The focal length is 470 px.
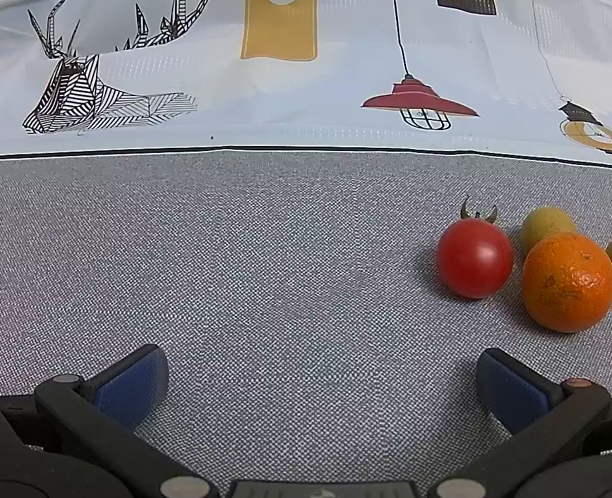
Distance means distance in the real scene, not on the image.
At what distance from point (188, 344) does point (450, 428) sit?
90 mm

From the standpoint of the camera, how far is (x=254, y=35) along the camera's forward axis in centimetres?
35.5

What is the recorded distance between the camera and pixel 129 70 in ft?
1.047

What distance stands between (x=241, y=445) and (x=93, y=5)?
0.377 meters

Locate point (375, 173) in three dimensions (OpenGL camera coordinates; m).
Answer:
(0.036, 0.039, -0.240)

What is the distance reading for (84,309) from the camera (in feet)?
0.537

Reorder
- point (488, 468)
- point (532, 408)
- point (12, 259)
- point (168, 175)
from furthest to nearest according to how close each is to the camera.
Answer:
1. point (168, 175)
2. point (12, 259)
3. point (532, 408)
4. point (488, 468)

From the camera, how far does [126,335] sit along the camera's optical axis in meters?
0.157

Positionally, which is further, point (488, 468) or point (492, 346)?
point (492, 346)

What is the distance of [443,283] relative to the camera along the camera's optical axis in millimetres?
181

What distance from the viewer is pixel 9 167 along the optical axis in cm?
23.9

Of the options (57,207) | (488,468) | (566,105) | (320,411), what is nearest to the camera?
(488,468)

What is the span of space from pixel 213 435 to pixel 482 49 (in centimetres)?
36.4

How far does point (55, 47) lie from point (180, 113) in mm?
184

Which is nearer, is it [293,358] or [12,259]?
[293,358]

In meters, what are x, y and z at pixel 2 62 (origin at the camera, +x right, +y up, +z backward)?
(-0.285, 0.170, -0.346)

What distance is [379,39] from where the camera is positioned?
1.175 feet

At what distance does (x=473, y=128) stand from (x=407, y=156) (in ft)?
0.222

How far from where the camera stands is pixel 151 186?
0.744ft

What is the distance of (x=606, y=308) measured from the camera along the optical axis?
0.496ft

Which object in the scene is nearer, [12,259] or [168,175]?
[12,259]

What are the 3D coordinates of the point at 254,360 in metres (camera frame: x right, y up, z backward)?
(-0.017, -0.037, -0.151)

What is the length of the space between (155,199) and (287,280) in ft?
0.273
